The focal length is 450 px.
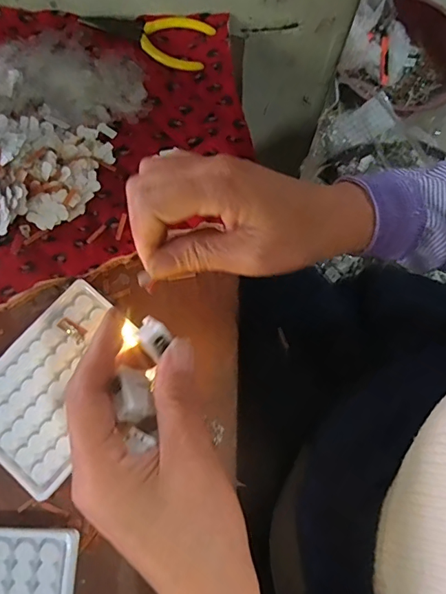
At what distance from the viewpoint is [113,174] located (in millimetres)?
377

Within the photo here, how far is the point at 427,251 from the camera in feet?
0.977

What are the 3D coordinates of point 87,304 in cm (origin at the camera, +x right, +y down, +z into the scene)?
(-10.3, 0.5, 34.2)

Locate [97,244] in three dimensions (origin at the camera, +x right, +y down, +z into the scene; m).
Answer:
(-0.099, -0.042, 0.355)

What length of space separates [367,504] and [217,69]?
42.1 cm

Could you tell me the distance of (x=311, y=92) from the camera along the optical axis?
0.511 m

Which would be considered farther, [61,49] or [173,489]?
[61,49]

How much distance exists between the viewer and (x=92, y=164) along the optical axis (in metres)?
0.375

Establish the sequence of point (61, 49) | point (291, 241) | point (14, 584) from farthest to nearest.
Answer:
point (61, 49)
point (14, 584)
point (291, 241)

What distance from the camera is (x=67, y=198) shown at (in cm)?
36.4

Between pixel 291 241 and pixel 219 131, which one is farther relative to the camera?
pixel 219 131

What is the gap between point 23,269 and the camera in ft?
1.139

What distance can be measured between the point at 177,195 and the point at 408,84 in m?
1.287

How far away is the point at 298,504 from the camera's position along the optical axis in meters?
0.422

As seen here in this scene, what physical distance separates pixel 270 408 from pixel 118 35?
1.257ft

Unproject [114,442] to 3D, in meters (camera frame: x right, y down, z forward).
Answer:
(-0.051, 0.068, 0.211)

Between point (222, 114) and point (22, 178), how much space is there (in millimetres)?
174

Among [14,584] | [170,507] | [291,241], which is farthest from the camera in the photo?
[14,584]

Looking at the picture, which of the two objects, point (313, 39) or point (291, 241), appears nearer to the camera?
point (291, 241)

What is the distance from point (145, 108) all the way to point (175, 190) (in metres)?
0.186

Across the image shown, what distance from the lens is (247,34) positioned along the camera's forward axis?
0.435 metres

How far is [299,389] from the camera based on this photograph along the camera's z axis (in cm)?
45.3

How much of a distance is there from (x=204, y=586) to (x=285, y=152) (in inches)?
20.06
